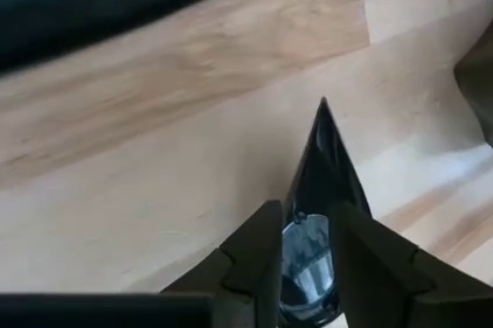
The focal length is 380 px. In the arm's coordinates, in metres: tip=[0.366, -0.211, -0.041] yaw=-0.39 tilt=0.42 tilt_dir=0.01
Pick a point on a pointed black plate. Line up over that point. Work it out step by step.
Pointed black plate: pixel (319, 193)
Going straight down, the gripper lands at: (288, 206)
Error right in the picture: about 0.011 m
Error up in the picture: about 0.002 m
Picture right, in the arm's axes = (cos(yaw), sin(yaw)) = (cos(-0.39), sin(-0.39)) = (0.925, -0.380)
Picture up, in the arm's axes = (-sin(yaw), cos(yaw)) = (0.380, 0.925)
Move = error right * picture right + error up * picture up = 0.011 * (0.925, -0.380) + 0.002 * (0.380, 0.925) = (0.011, -0.002) m
Target = tip + move = (0.366, -0.211) + (0.011, -0.002) = (0.377, -0.213) m
Distance to move = sqrt(0.011^2 + (-0.002)^2) = 0.011 m
Lined up before the move (within 0.02 m)? 0.011 < 0.02, so yes
